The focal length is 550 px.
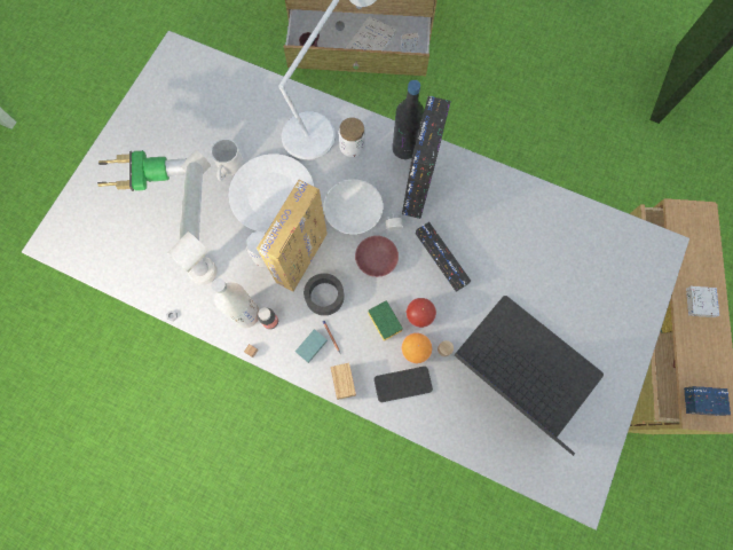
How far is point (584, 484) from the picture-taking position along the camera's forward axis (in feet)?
4.491

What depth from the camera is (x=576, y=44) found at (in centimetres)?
249.8

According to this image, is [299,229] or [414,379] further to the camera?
[414,379]

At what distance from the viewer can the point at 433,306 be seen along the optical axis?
1431 millimetres

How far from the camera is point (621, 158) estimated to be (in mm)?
2339

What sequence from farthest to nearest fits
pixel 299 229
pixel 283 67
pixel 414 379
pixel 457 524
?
pixel 283 67 → pixel 457 524 → pixel 414 379 → pixel 299 229

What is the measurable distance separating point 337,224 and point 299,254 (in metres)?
0.208

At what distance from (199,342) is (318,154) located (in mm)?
940

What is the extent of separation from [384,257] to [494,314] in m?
0.332

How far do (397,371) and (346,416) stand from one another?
67.8 centimetres

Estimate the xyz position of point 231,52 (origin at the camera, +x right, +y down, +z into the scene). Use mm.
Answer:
(-609, -1007, 2478)

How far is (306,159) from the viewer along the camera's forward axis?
1.601m

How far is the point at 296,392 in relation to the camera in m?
2.057

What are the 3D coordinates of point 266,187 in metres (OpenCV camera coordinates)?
(-0.289, -0.252, 1.582)

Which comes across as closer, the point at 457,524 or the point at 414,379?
the point at 414,379

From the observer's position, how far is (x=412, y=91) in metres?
1.334

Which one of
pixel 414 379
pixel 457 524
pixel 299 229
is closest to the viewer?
pixel 299 229

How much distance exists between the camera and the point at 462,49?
248.7cm

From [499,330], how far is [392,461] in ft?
2.591

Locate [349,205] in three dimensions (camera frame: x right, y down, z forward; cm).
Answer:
(-4.8, -19.7, 156.8)

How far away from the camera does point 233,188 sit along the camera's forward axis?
156.6 cm

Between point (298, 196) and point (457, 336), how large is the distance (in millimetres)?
564

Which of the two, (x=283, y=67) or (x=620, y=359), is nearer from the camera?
(x=620, y=359)
